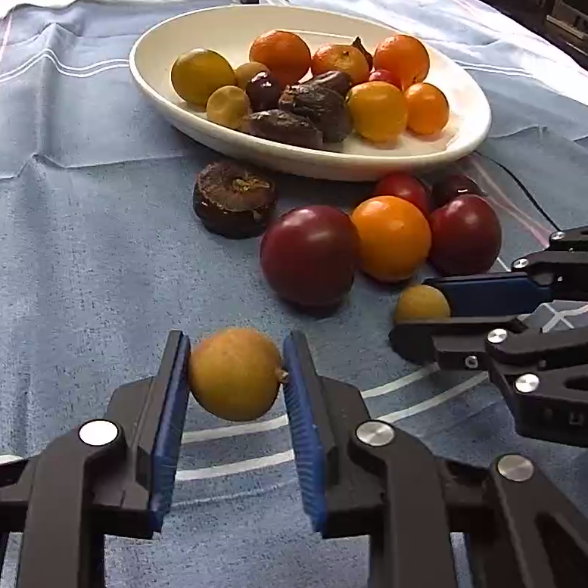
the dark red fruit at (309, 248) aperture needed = 1.5 inches
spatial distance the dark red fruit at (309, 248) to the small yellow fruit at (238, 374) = 3.0 inches
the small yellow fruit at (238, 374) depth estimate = 4.3 inches
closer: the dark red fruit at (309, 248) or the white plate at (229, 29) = the dark red fruit
